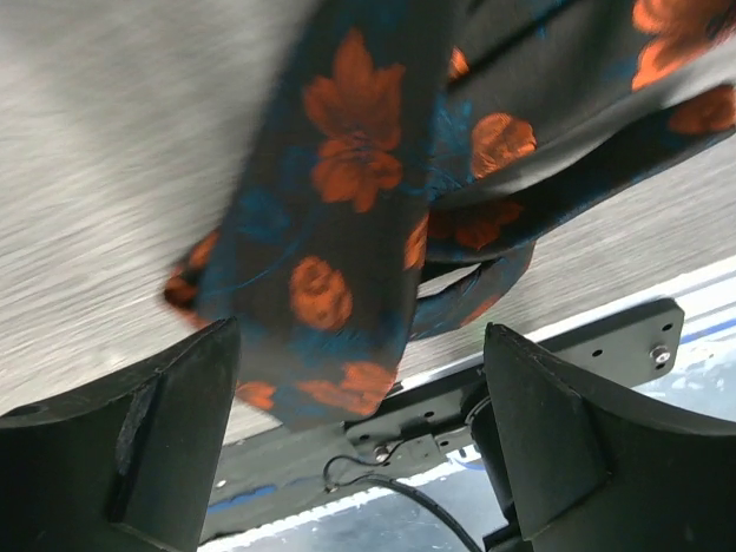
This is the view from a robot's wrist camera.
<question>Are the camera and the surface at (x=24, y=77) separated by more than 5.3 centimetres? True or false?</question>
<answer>True</answer>
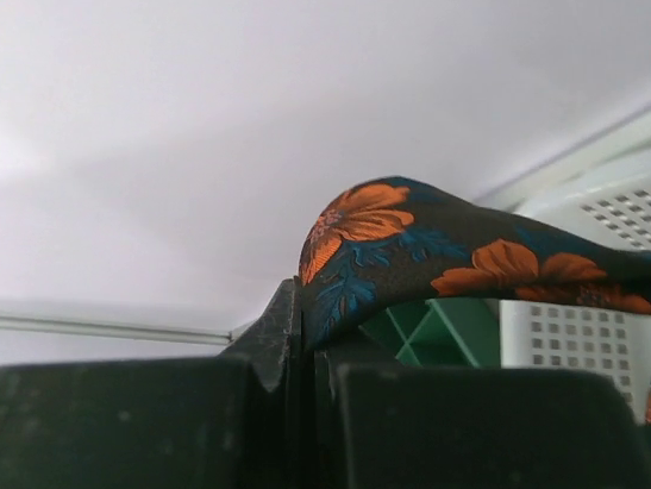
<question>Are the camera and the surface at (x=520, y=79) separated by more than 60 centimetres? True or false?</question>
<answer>False</answer>
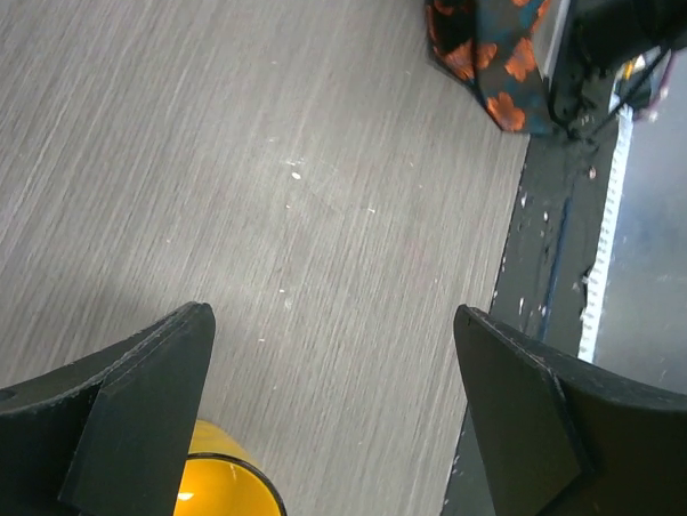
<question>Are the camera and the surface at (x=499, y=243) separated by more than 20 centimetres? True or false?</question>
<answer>True</answer>
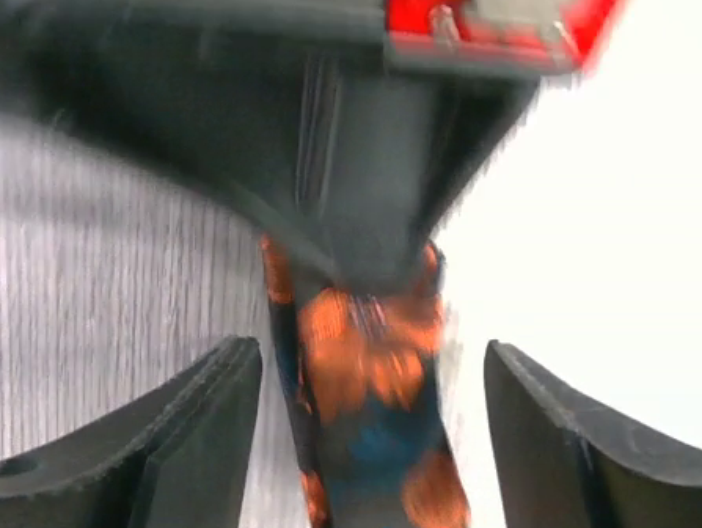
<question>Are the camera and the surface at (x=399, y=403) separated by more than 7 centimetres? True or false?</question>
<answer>True</answer>
